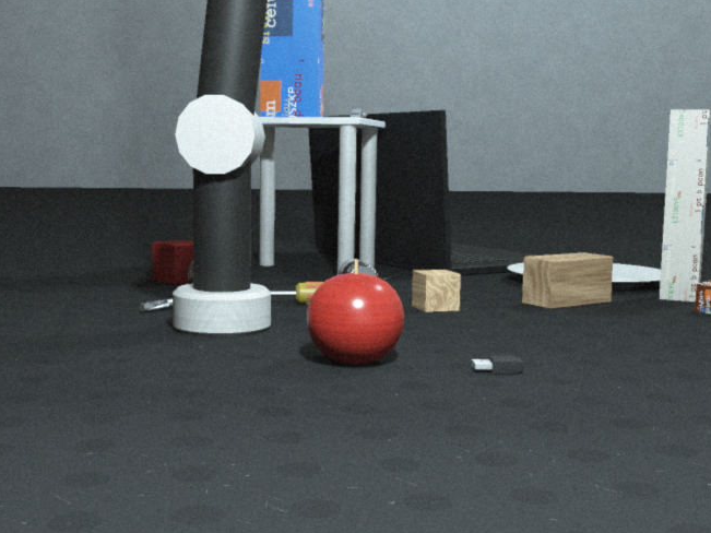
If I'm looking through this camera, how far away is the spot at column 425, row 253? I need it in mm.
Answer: 1178 millimetres
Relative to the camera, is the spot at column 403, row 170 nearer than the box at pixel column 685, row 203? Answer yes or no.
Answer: No
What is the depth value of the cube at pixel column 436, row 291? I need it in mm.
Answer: 889 millimetres
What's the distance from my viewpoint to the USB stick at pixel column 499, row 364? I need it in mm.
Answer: 635 millimetres
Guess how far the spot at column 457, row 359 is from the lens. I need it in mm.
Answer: 680 millimetres
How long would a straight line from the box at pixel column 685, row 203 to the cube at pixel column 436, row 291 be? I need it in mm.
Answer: 297 millimetres
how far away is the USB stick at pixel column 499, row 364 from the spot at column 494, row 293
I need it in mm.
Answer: 389 millimetres
